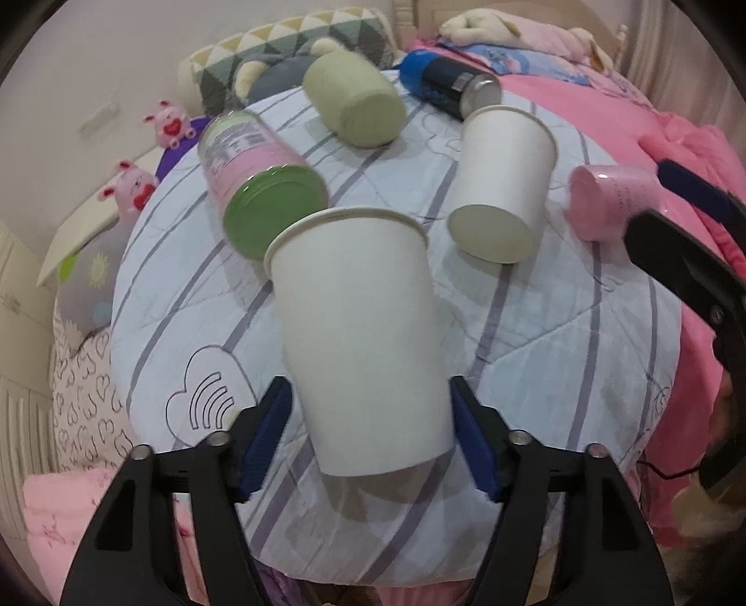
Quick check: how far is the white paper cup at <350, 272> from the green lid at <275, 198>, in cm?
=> Approximately 7.8 cm.
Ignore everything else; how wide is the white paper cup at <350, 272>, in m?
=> Approximately 0.054 m.
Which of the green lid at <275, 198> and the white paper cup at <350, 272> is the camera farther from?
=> The green lid.
